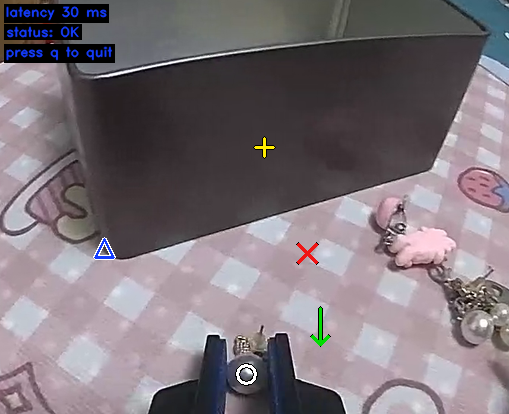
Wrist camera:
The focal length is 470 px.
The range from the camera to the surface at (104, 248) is 0.149 m.
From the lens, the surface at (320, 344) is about 0.137 m away.
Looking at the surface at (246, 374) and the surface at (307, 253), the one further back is the surface at (307, 253).
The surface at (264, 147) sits 0.141 m from the camera.
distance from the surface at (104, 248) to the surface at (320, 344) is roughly 0.076 m
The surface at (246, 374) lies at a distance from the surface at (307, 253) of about 0.052 m.
